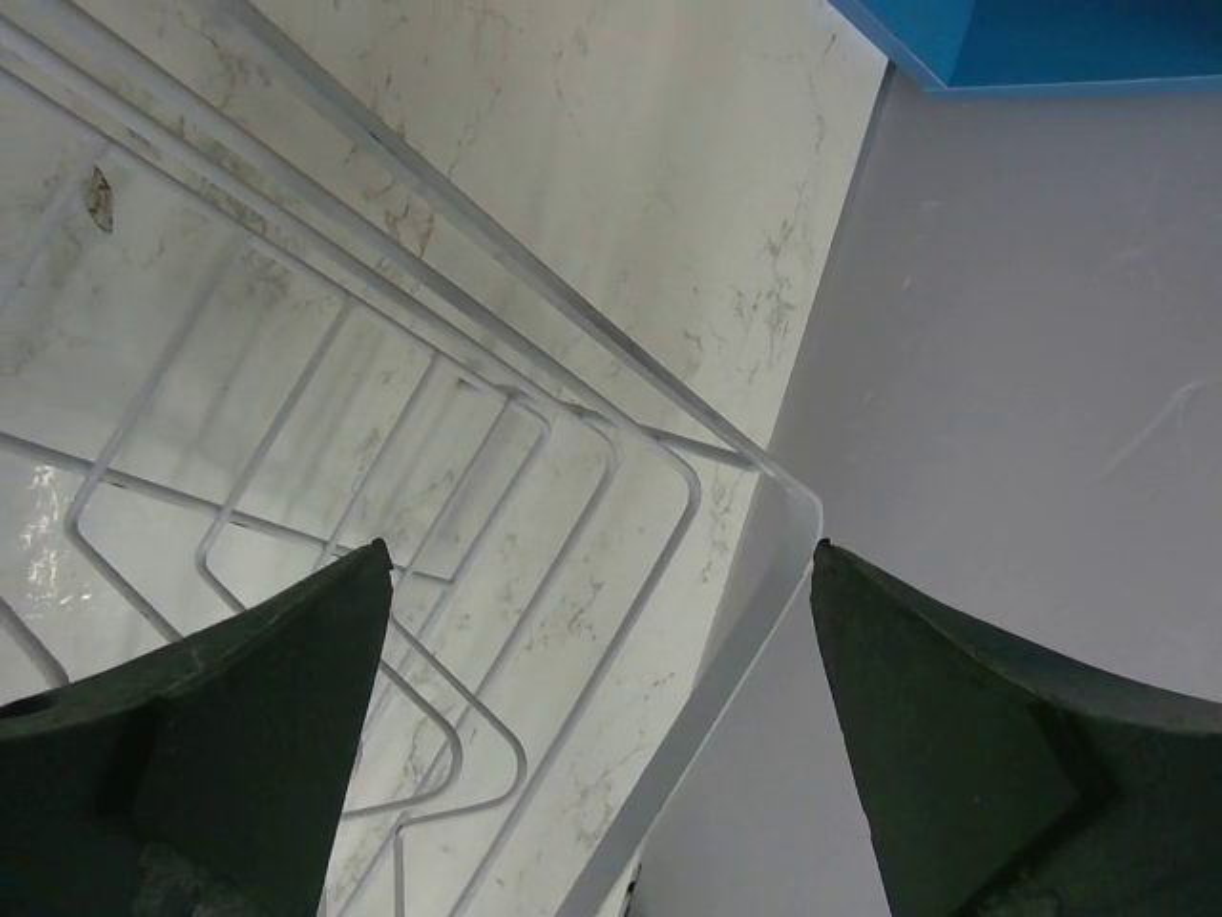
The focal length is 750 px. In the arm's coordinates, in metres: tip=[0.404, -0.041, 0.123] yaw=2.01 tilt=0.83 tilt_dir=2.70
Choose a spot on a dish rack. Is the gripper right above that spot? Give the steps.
Dish rack: at (472, 392)
Where the gripper would land: (369, 429)
Error right in the picture ≈ 0.037 m
Error up in the picture ≈ 0.005 m
Picture right, in the arm's axes = (cos(yaw), sin(yaw)) = (cos(2.01), sin(2.01)) = (-0.425, 0.905)
Picture up, in the arm's axes = (-sin(yaw), cos(yaw)) = (-0.905, -0.425)
Move = error right × picture right + error up × picture up = 0.037 × (-0.425, 0.905) + 0.005 × (-0.905, -0.425) = (-0.020, 0.031) m
New position = tip + move = (0.404, -0.041) + (-0.020, 0.031) = (0.384, -0.010) m
Length of the move = √((-0.020)² + 0.031²) = 0.037 m
Lined up (within 0.02 m)? 0.037 ≥ 0.02, so no
